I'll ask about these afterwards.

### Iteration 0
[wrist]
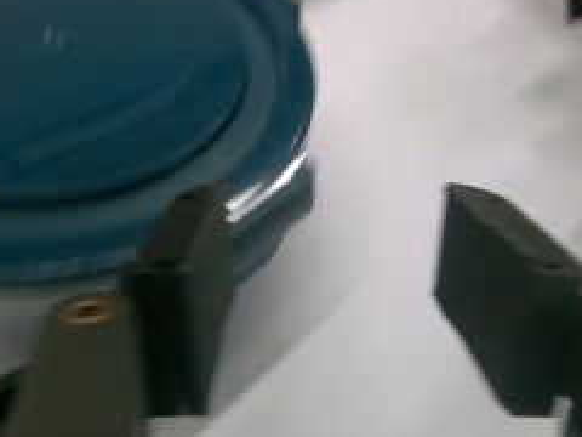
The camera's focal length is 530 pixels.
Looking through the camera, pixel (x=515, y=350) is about 0.079m away.
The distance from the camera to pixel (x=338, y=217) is 0.213m.
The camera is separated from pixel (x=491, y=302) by 0.086m.

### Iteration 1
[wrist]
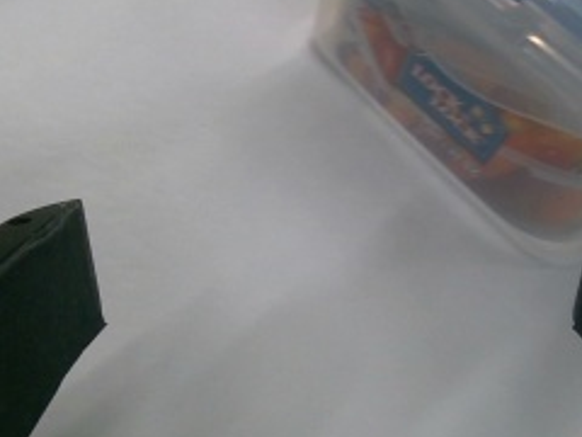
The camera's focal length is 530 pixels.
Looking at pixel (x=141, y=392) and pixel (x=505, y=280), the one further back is pixel (x=505, y=280).
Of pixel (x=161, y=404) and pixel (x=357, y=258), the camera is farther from pixel (x=357, y=258).
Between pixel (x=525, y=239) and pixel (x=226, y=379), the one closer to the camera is pixel (x=226, y=379).
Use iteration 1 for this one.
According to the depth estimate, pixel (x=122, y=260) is 0.128m from the camera.
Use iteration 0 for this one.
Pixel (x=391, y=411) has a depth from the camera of 0.169m.
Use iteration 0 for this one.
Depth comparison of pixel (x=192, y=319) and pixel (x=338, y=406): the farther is pixel (x=338, y=406).
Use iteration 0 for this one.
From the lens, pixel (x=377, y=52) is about 0.283m away.
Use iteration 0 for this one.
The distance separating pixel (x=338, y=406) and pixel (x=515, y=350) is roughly 0.098m.
